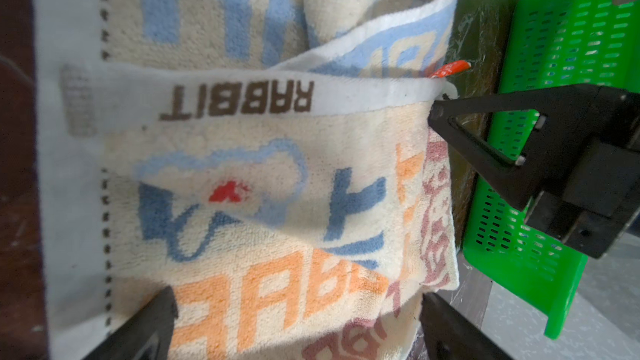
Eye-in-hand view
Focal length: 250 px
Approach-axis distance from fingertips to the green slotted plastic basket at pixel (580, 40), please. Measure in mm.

About 184 mm, forward only.

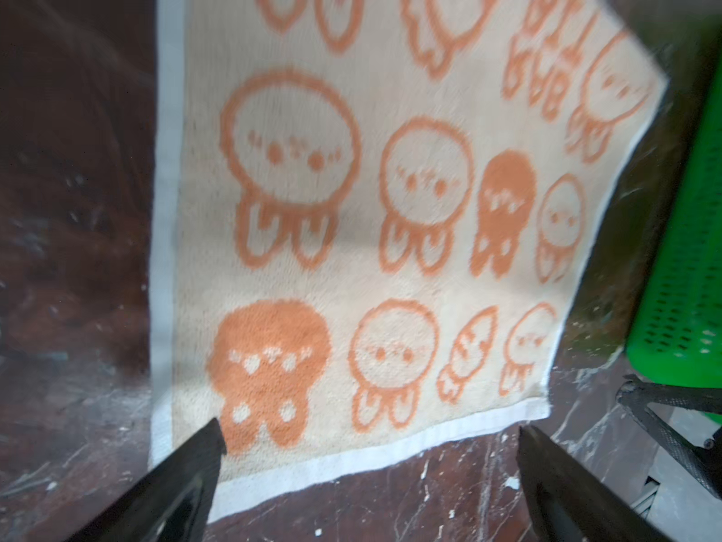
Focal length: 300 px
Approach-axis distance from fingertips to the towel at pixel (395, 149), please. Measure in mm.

About 80 mm, forward only.

